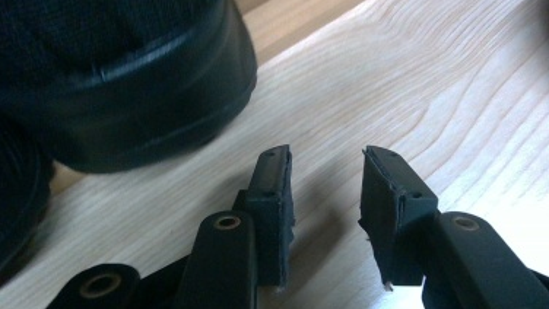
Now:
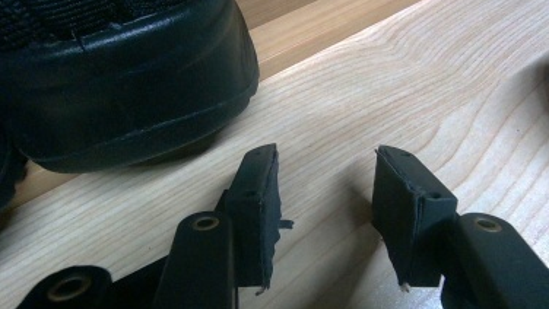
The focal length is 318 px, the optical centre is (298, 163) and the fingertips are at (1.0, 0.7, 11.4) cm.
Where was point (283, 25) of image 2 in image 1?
[278, 7]
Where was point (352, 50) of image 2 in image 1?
[346, 29]
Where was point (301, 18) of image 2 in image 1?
out of view
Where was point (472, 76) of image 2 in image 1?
[462, 54]
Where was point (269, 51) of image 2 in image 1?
[264, 38]
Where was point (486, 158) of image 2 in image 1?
[468, 139]
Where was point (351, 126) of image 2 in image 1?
[346, 110]
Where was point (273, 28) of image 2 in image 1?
[268, 11]
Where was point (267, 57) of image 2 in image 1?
[263, 44]
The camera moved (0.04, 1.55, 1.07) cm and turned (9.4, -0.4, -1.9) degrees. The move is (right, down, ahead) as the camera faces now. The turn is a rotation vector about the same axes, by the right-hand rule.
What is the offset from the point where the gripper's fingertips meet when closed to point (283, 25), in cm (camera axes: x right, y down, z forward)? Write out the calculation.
Match in image 1: (278, 7)
Lens distortion: small
Without the rotation = (278, 7) rotated by (-9.4, 0.4, 1.9) degrees = (285, 67)
Shift in y = 67 - 25 = 42 px
Pixels from centre = 67 - 163 = -96 px
Depth = (focal length * move down - pixels from centre * move ahead) / shift = (318 * 1.55 - (-96) * 1.07) / 42 = (492.9 - (-102.72)) / 42 = 595.62 / 42 = 14.2 cm
Right of the camera = (x - centre x) * depth / focal length = (283 - 298) * 14.2 / 318 = -0.7 cm
Down from the camera = (y - centre y) * depth / focal length = (25 - 163) * 14.2 / 318 = -6.2 cm
From the fingertips = (right, down, depth) - fingertips = (-0.7, -6.2, 14.2) - (1.0, 0.7, 11.4) = (-1.7, -6.9, 2.8) cm
Between the fingers? no
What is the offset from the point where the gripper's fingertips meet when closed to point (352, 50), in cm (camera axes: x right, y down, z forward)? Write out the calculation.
Match in image 1: (346, 29)
Lens distortion: small
Without the rotation = (346, 29) rotated by (-9.4, 0.4, 1.9) degrees = (349, 88)
Shift in y = 88 - 50 = 38 px
Pixels from centre = 88 - 163 = -75 px
Depth = (focal length * move down - pixels from centre * move ahead) / shift = (318 * 1.55 - (-75) * 1.07) / 38 = (492.9 - (-80.25)) / 38 = 573.15 / 38 = 15.1 cm
Right of the camera = (x - centre x) * depth / focal length = (352 - 298) * 15.1 / 318 = 2.6 cm
Down from the camera = (y - centre y) * depth / focal length = (50 - 163) * 15.1 / 318 = -5.4 cm
From the fingertips = (right, down, depth) - fingertips = (2.6, -5.4, 15.1) - (1.0, 0.7, 11.4) = (1.6, -6.1, 3.7) cm
Between the fingers? no
